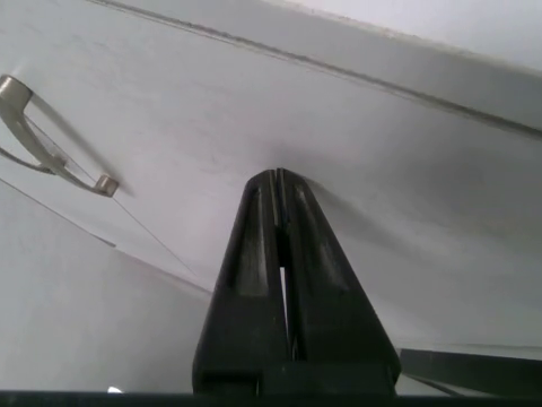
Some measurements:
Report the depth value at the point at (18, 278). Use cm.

roughly 92.5 centimetres

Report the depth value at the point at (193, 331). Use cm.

roughly 88.9 centimetres

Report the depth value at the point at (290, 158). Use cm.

roughly 16.0 centimetres

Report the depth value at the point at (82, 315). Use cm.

roughly 89.8 centimetres

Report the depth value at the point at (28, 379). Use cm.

roughly 85.9 centimetres

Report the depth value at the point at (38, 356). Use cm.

roughly 87.3 centimetres

